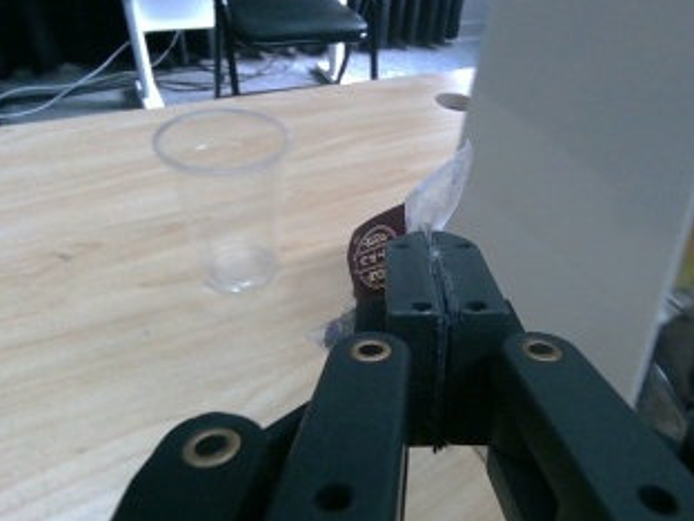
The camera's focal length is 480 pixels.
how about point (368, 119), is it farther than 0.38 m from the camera yes
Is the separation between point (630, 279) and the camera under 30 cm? yes
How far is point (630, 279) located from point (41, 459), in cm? Close to 24.9 cm.
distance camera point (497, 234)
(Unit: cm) Estimated at 17.8 cm.
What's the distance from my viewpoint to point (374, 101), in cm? Maybe 53.0 cm.
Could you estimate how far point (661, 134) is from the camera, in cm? Depth: 11.4 cm.
